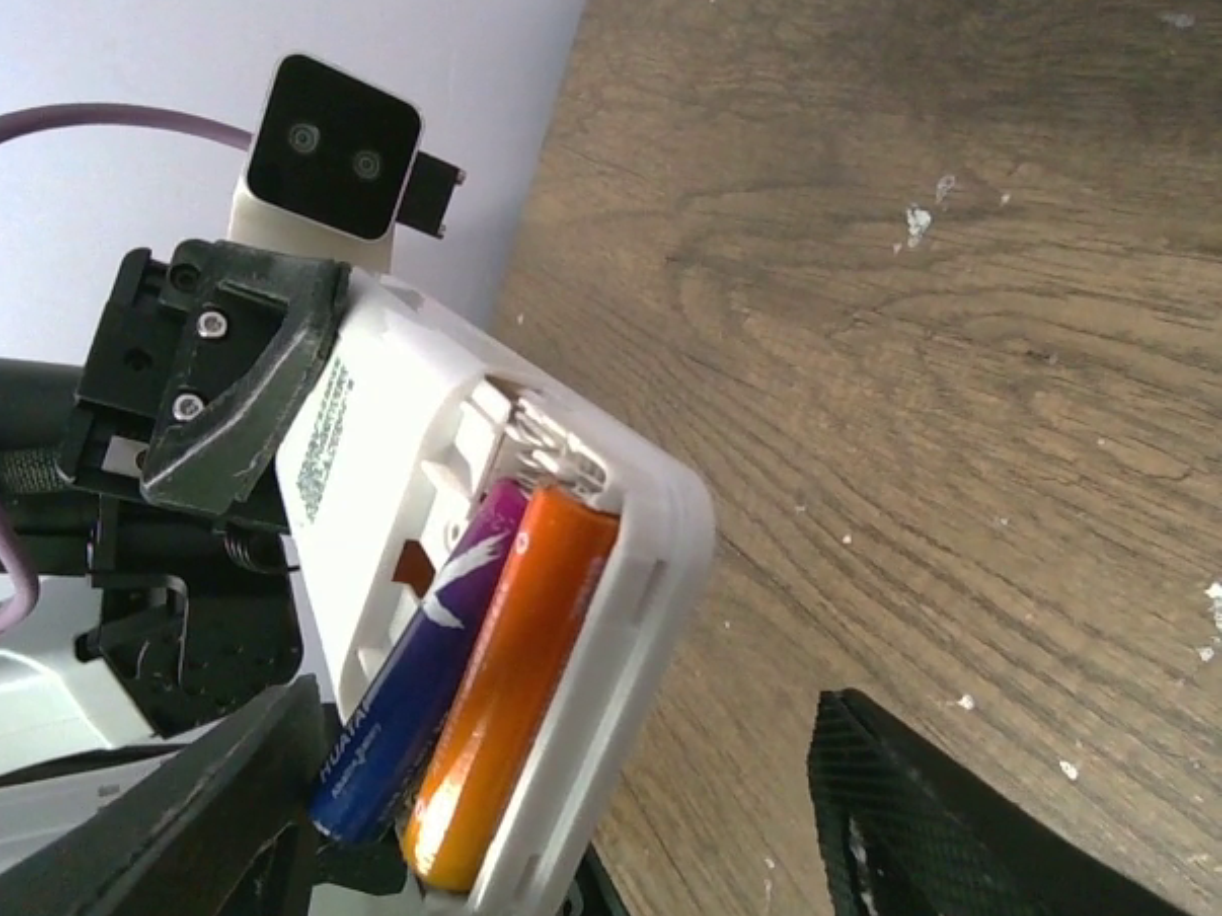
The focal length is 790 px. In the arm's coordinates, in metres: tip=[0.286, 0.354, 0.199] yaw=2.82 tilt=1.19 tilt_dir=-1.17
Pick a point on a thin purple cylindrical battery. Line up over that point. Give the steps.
Thin purple cylindrical battery: pixel (386, 740)
Where the gripper would land: (582, 737)
Error right in the image ≈ 0.002 m
Error up in the image ≈ 0.000 m
Image right, in the arm's axes = (cos(yaw), sin(yaw)) = (cos(2.82), sin(2.82)) = (-0.949, 0.316)
Image up, in the arm's axes = (-sin(yaw), cos(yaw)) = (-0.316, -0.949)
Move = error right × image right + error up × image up = 0.002 × (-0.949, 0.316) + 0.000 × (-0.316, -0.949) = (-0.002, 0.001) m
Goal = tip + move = (0.286, 0.354) + (-0.002, 0.001) = (0.284, 0.355) m
Distance to move = √((-0.002)² + 0.001²) = 0.002 m
Already lined up (within 0.02 m)? 0.002 < 0.02, so yes
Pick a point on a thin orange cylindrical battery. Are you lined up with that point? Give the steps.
Thin orange cylindrical battery: pixel (562, 548)
Where the gripper would land: (582, 737)
Error right in the image ≈ 0.025 m (measured in the arm's xy plane; from this camera angle, the point appears left of the landing spot)
Error up in the image ≈ 0.016 m
Image right, in the arm's axes = (cos(yaw), sin(yaw)) = (cos(2.82), sin(2.82)) = (-0.949, 0.316)
Image up, in the arm's axes = (-sin(yaw), cos(yaw)) = (-0.316, -0.949)
Move = error right × image right + error up × image up = 0.025 × (-0.949, 0.316) + 0.016 × (-0.316, -0.949) = (-0.029, -0.007) m
Goal = tip + move = (0.286, 0.354) + (-0.029, -0.007) = (0.257, 0.347) m
Distance to move = √((-0.029)² + (-0.007)²) = 0.030 m
Lined up (within 0.02 m)? 0.030 ≥ 0.02, so no
